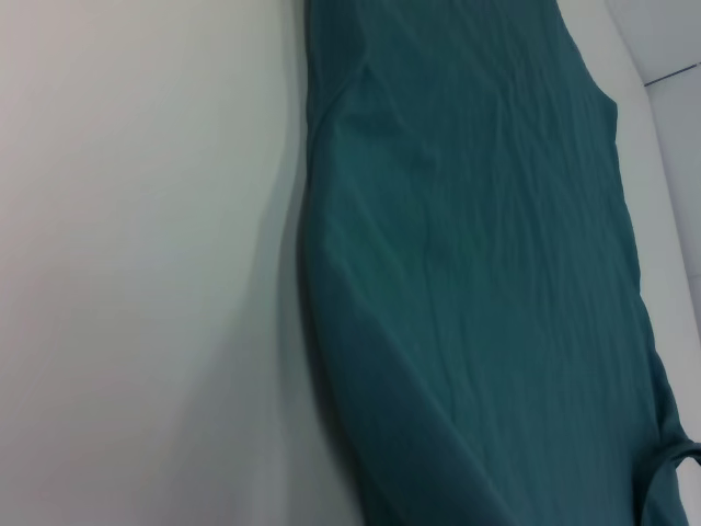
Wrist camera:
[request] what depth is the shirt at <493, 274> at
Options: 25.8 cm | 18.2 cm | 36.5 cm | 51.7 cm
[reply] 36.5 cm
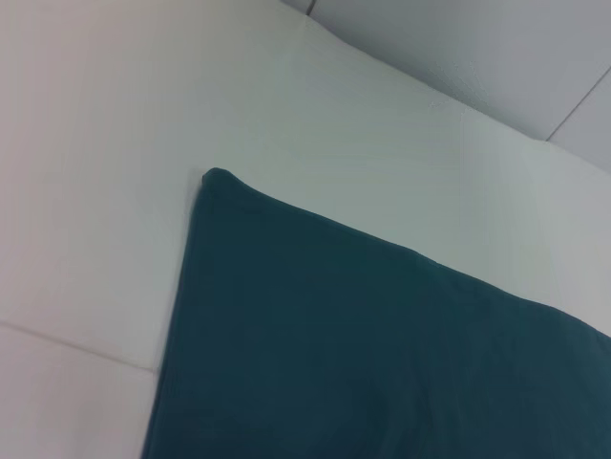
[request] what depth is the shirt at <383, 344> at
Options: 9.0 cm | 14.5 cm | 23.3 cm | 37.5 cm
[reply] 37.5 cm
